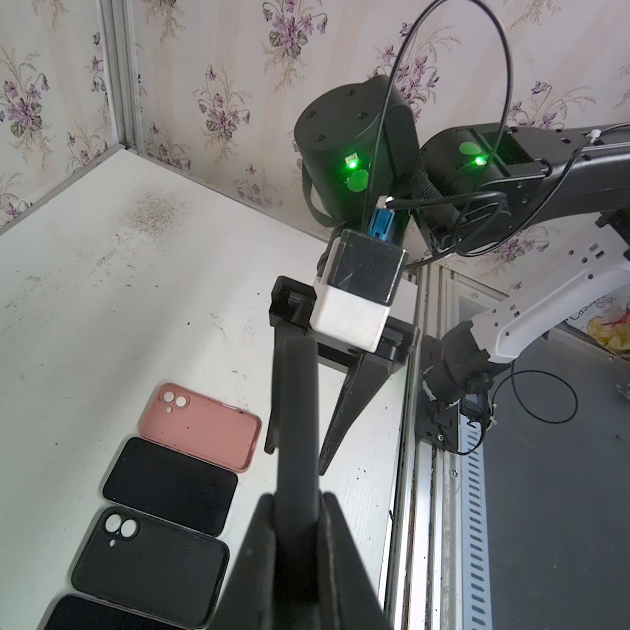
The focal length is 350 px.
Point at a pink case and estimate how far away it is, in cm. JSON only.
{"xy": [206, 429], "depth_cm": 48.1}
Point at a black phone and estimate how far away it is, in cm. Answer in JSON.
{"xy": [160, 482], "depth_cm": 42.6}
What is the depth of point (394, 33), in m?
0.576
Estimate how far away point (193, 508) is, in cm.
42.1
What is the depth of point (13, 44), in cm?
53.3
